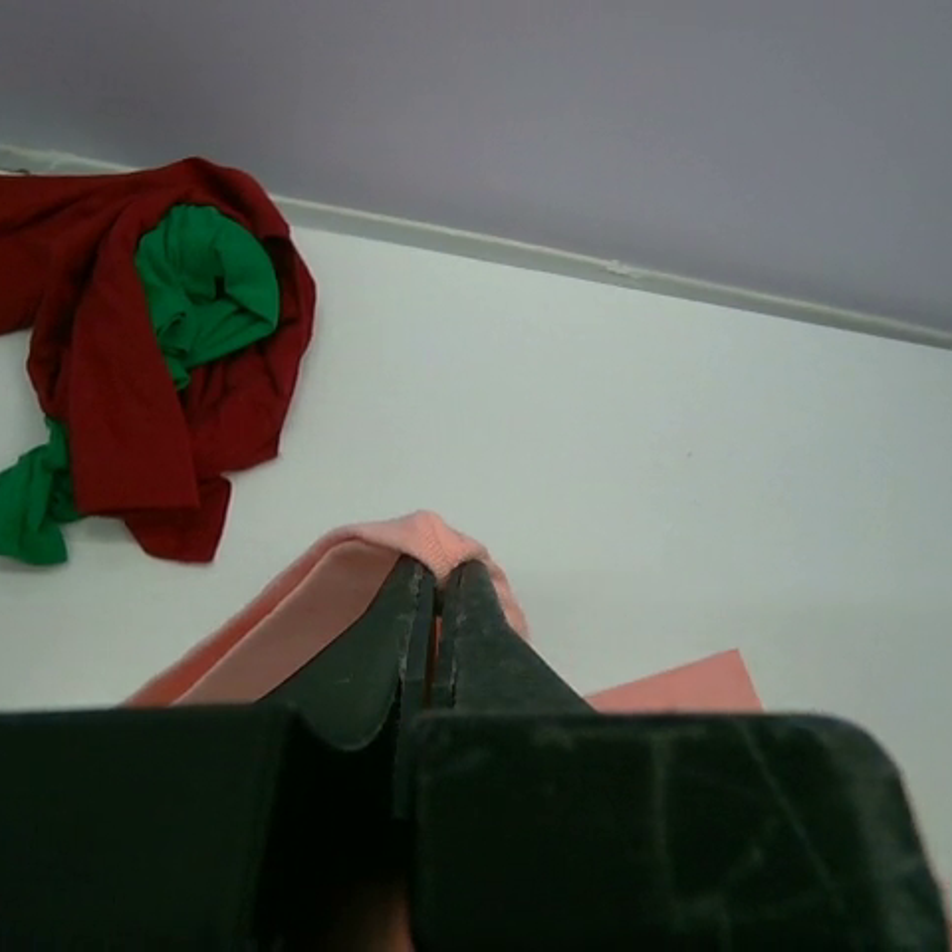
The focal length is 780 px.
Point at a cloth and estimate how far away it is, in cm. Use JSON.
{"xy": [137, 425], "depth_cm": 52.0}
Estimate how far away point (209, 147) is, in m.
0.688
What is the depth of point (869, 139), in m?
0.683
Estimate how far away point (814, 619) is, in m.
0.669
